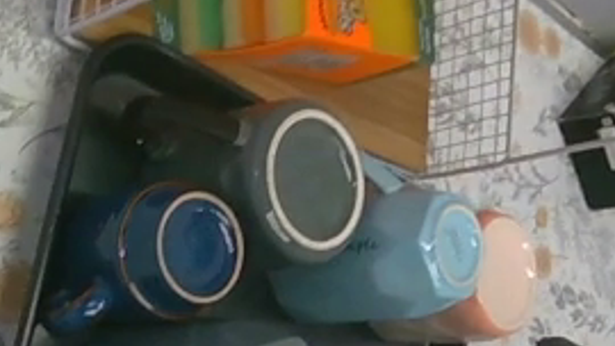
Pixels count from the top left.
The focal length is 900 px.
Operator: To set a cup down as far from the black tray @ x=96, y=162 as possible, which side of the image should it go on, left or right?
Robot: right
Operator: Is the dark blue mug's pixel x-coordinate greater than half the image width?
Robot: no
